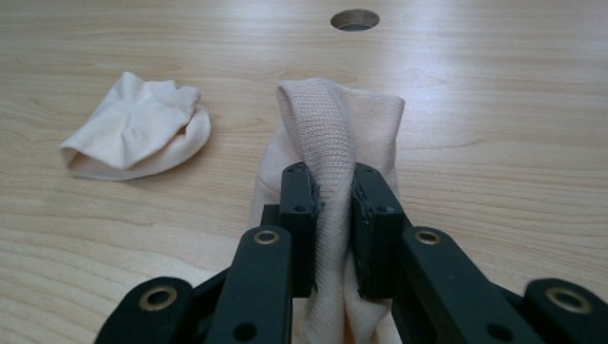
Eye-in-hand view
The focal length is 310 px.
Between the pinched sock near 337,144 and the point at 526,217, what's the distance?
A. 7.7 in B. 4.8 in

B

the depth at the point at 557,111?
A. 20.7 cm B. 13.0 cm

A

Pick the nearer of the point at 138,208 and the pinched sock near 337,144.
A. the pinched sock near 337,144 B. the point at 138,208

A

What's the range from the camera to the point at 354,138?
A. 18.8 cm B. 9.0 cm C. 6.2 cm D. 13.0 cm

D

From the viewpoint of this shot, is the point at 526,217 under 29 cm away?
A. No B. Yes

B

